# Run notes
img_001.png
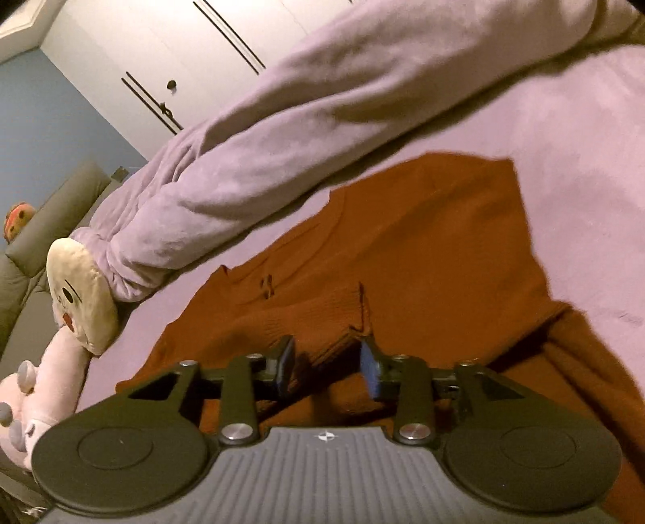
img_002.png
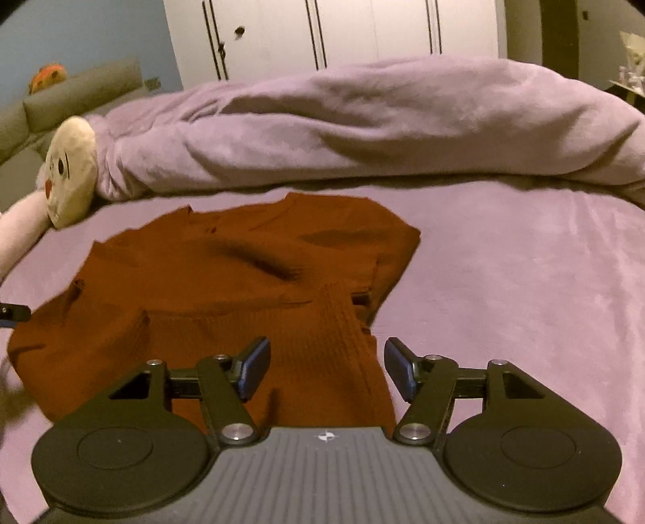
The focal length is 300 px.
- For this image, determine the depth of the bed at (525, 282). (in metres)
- 0.224 m.
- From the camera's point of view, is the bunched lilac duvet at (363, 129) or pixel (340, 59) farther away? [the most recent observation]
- Pixel (340, 59).
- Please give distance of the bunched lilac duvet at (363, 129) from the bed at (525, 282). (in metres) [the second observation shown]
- 0.278 m.
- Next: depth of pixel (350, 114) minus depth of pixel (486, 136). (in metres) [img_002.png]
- 0.057 m.
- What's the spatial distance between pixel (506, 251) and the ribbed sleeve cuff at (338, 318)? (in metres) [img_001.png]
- 0.105 m.
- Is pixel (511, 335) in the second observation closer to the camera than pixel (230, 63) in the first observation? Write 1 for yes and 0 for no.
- 1
